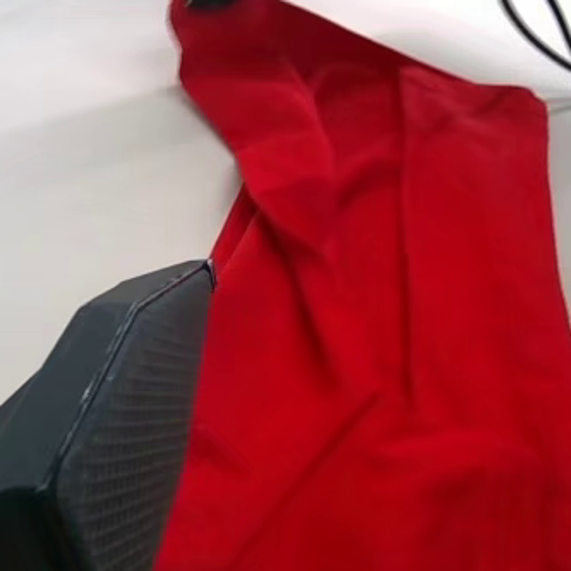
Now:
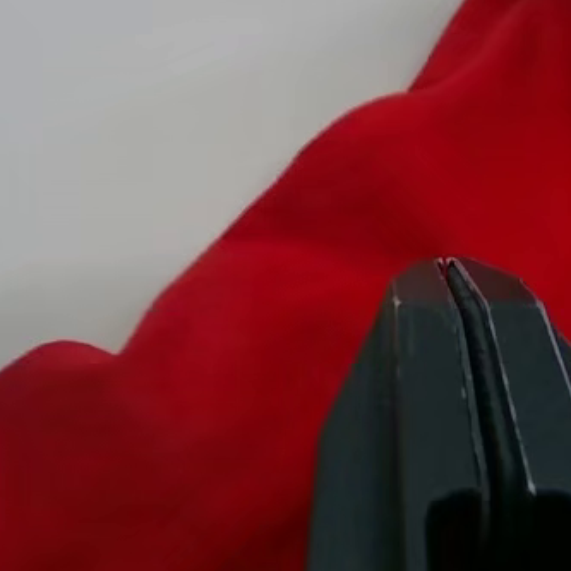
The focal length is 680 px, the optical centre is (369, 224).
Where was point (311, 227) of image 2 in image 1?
hidden
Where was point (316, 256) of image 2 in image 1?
hidden
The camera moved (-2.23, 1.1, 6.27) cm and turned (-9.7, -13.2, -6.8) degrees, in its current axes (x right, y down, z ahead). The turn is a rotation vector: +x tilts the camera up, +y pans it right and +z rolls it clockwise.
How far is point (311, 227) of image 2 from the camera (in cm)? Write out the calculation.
Match in image 1: hidden, so can't triangulate
Depth ≈ 12.5 cm
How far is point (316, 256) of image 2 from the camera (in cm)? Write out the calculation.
Match in image 1: hidden, so can't triangulate
Depth ≈ 11.9 cm
